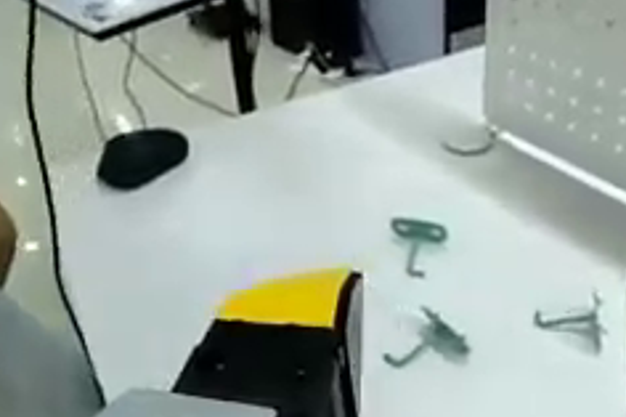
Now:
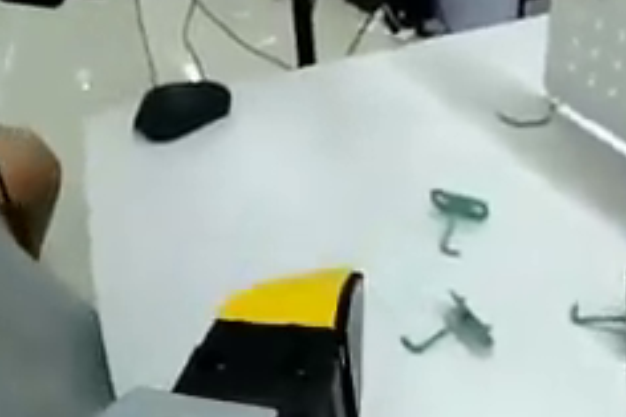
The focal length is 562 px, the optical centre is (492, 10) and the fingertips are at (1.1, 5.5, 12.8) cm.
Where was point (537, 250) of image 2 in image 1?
[496, 267]
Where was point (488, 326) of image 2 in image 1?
[462, 336]
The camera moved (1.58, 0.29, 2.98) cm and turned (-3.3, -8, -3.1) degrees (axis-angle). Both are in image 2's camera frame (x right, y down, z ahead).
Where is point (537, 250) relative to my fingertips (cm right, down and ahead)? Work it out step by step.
Same point in image 1: (496, 267)
Lens distortion: too large to triangulate
Depth ≈ 35.2 cm
Right of the camera ≈ 3.0 cm
Down from the camera ≈ 16.1 cm
From the fingertips = (right, down, depth) - fingertips = (3.0, 16.1, 35.2) - (1.1, 5.5, 12.8) = (1.9, 10.6, 22.4) cm
Between the fingers? no
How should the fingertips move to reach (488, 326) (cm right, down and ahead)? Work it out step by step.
Same point in image 1: (462, 336)
Lens distortion: too large to triangulate
Depth ≈ 27.0 cm
Right of the camera ≈ -0.3 cm
Down from the camera ≈ 17.1 cm
From the fingertips = (right, down, depth) - fingertips = (-0.3, 17.1, 27.0) - (1.1, 5.5, 12.8) = (-1.4, 11.6, 14.2) cm
Between the fingers? no
